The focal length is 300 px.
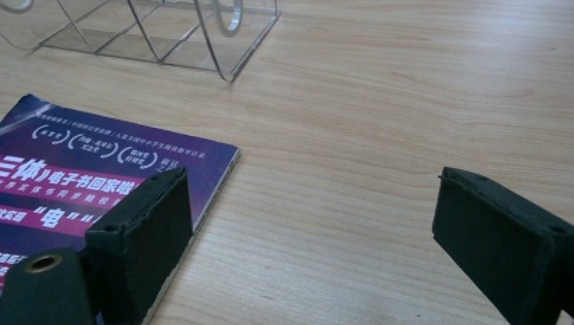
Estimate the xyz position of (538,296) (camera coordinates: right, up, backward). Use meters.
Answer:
(0.052, -0.028, -0.062)

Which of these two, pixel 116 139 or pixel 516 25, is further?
pixel 516 25

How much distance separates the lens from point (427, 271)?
5.81 inches

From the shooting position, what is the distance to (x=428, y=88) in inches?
9.03

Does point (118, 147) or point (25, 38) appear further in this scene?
point (25, 38)

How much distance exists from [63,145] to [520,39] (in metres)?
0.371

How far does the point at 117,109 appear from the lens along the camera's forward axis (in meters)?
0.244

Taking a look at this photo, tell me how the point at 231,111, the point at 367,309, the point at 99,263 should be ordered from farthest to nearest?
the point at 231,111 > the point at 367,309 > the point at 99,263

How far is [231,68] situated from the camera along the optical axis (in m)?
0.264

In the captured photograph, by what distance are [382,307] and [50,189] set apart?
0.204 m

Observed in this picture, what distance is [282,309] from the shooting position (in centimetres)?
14.1

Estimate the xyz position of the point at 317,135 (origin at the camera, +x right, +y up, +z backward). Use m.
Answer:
(0.021, 0.019, -0.209)

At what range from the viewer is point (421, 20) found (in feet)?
0.954

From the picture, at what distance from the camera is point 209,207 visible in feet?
0.584

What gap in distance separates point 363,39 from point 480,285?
248 millimetres

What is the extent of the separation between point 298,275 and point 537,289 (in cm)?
10.4

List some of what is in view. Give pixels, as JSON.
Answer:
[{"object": "clear box", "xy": [159, 31]}]

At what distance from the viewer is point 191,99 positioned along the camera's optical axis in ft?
0.799
